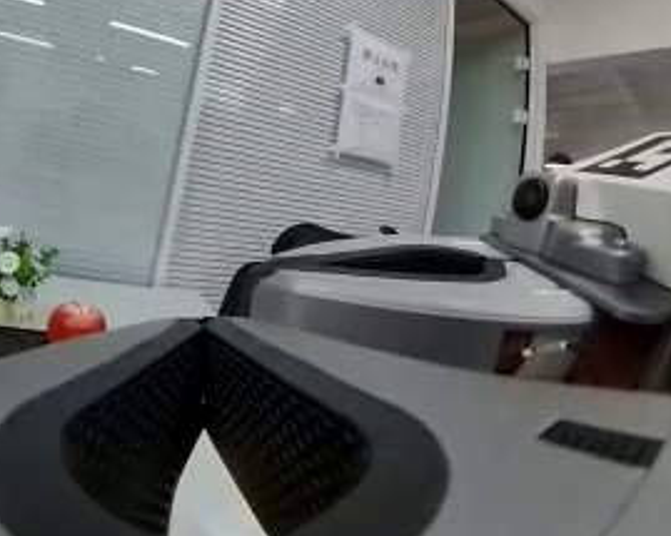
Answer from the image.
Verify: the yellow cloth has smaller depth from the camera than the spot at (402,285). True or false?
I can't answer that: there isn't a yellow cloth in the photo.
At which pixel can you see the apple, and how far away, in m?
(73,322), 0.417 metres
Tell me how far into the scene the spot at (18,61) sits, measured from the camera. [m]
Somewhere near 0.606 metres.
Guess how far the spot at (31,86) is from the lens. [m]
Approximately 0.650 metres.
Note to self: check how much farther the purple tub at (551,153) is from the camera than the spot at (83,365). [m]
I can't spot any purple tub.
